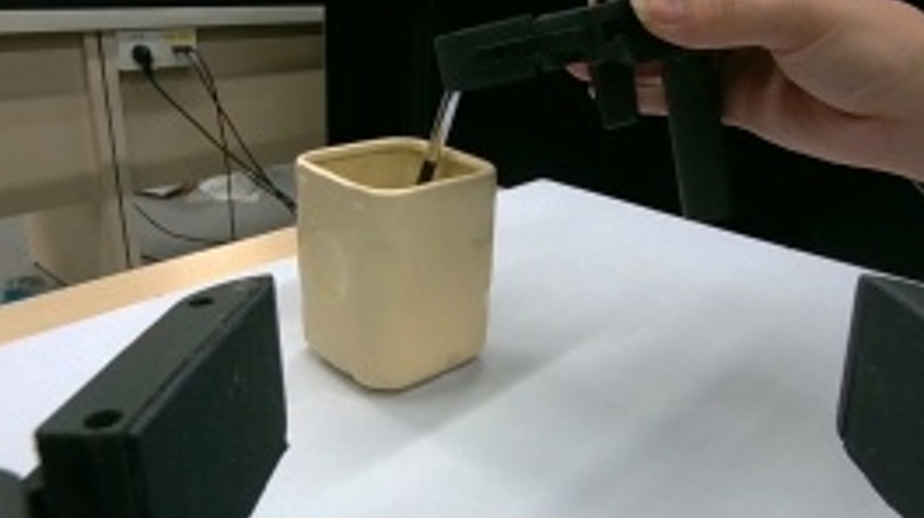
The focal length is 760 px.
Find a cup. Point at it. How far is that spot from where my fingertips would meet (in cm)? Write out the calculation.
Where the fingertips would meet: at (568, 316), depth ≈ 11.4 cm
Cup: at (393, 232), depth ≈ 34.3 cm
Forward = object depth - fingertip depth = 34.3 - 11.4 = 22.9 cm
Right of the fingertips ≈ -5.9 cm
Down from the fingertips ≈ -2.3 cm
Straight-line distance = √(forward² + right² + down²) = √(22.9² + (-5.9)² + (-2.3)²) = 23.8 cm
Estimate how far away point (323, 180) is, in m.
0.355
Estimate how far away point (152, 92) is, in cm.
158.5
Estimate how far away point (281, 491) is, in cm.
31.2
